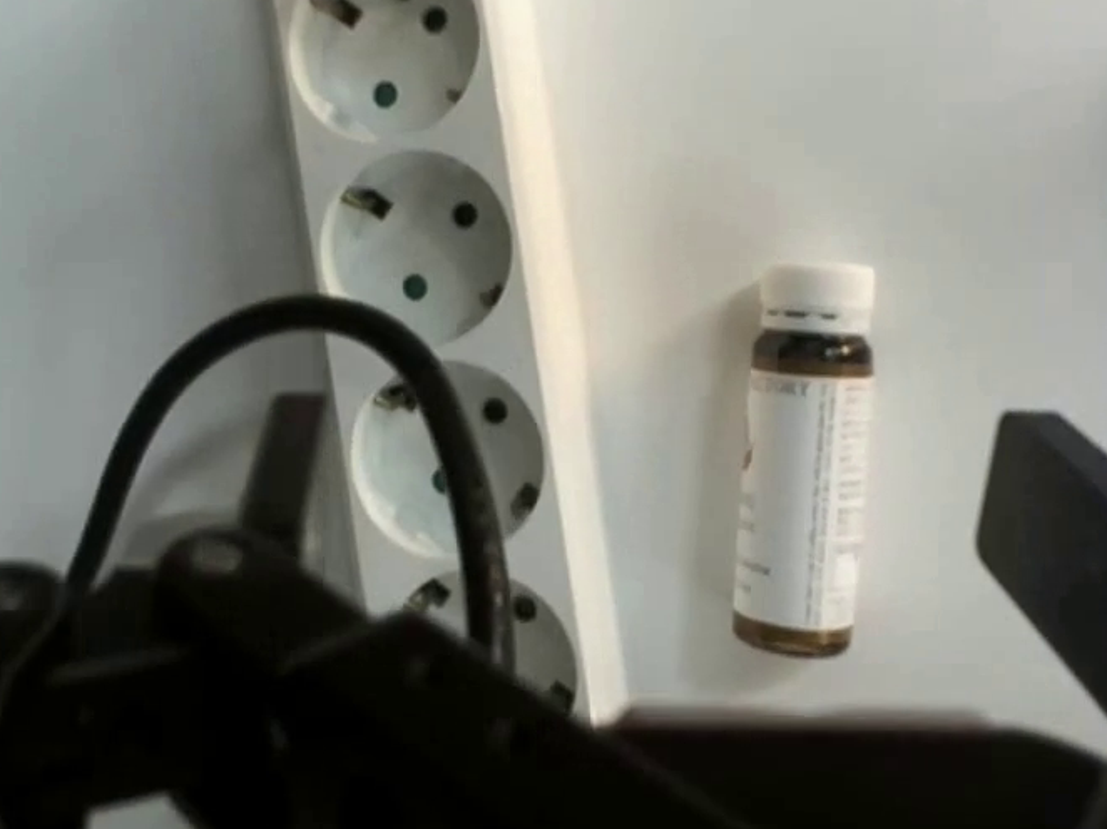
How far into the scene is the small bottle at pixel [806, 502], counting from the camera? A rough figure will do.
around 25 centimetres

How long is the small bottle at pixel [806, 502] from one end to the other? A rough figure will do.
around 8 centimetres

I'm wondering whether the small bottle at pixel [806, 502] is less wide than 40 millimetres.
yes

